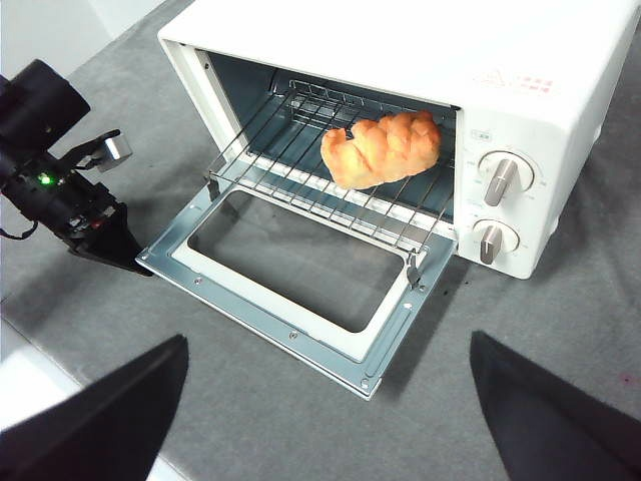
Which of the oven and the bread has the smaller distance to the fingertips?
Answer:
The bread
